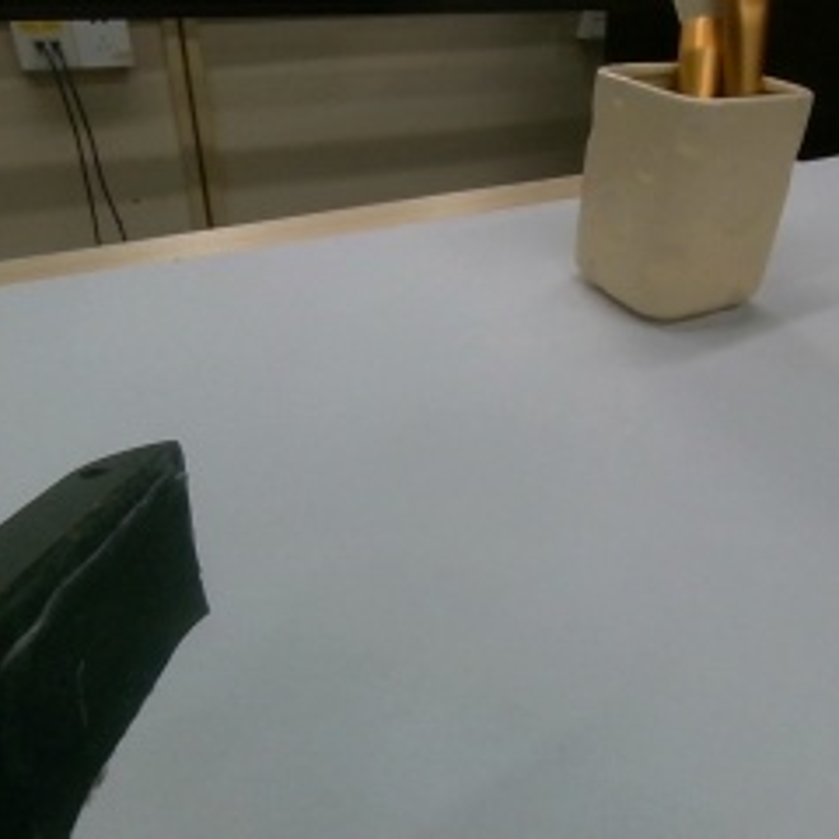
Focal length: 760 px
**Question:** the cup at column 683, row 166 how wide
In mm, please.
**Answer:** Somewhere near 96 mm.

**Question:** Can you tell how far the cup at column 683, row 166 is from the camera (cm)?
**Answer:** The camera is 33.5 cm from the cup at column 683, row 166.

